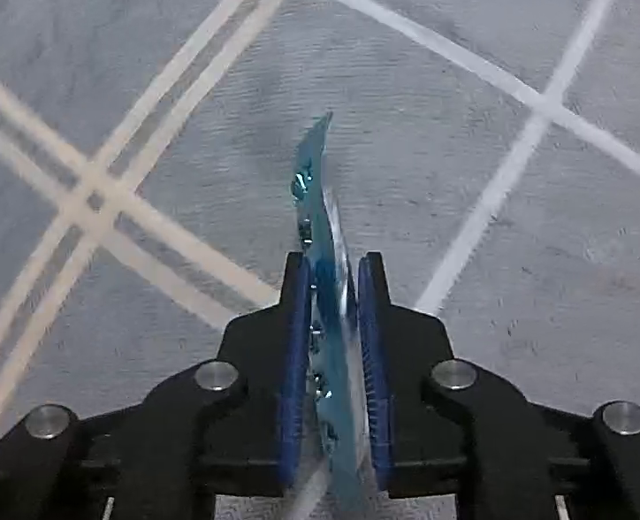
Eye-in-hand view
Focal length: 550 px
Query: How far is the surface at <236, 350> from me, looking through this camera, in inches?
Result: The depth is 3.6 in.
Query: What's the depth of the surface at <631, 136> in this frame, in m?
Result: It's 0.186 m away.
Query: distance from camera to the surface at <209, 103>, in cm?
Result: Around 19.8 cm.
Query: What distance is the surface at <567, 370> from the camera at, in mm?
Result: That's 176 mm.
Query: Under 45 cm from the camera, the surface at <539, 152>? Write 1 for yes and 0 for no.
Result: 1
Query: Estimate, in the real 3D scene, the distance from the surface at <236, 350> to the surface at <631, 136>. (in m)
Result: Roughly 0.177 m.
